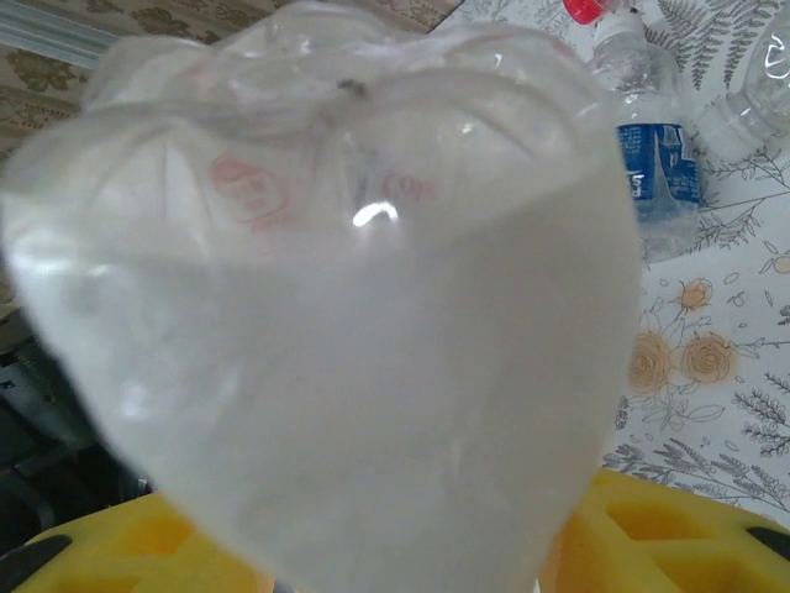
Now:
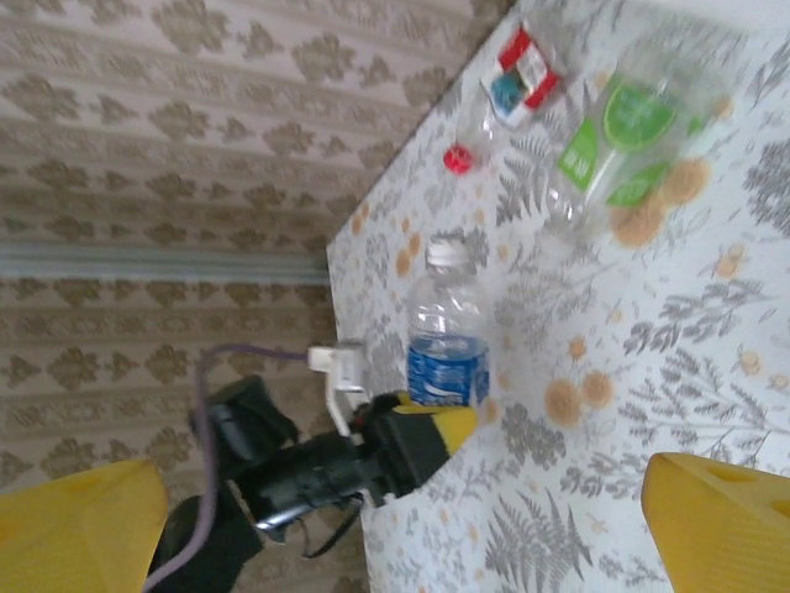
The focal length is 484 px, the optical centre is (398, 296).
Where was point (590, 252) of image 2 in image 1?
[771, 164]
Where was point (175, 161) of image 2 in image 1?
out of view
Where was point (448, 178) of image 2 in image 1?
[554, 23]
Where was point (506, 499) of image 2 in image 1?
hidden
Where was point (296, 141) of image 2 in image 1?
out of view
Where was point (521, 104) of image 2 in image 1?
out of view
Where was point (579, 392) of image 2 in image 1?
[675, 355]
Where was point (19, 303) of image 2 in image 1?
out of view
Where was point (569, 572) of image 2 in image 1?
hidden
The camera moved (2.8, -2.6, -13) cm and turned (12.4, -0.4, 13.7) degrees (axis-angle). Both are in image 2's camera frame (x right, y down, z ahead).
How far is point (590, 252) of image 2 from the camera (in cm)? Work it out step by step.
Same point in image 1: (771, 164)
Lens distortion: small
With the camera's turn undone = (771, 164) rotated by (-12.4, 0.4, -13.7) degrees = (729, 191)
Shift in x = 729 - 590 = 139 px
Pixels from centre = 729 - 398 = 331 px
Depth = (focal length * move right - pixels from centre * move ahead) / shift = (484 * 2.8 - 331 * (-13)) / 139 = (1355.2 - (-4303)) / 139 = 5658.2 / 139 = 40.7 cm
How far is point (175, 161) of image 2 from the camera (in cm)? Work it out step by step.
Same point in image 1: out of view, so can't triangulate
Estimated depth: about 64.4 cm
